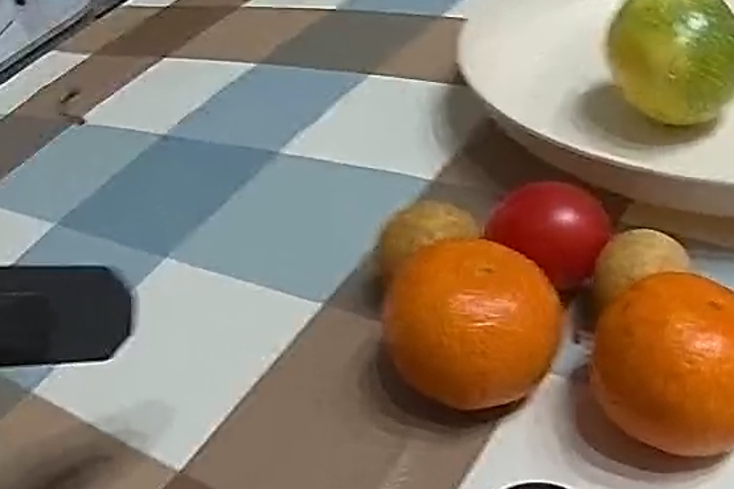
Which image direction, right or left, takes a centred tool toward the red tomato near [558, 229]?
right
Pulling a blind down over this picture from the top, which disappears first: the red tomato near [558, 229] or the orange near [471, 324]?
the red tomato
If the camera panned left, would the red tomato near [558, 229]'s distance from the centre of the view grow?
yes
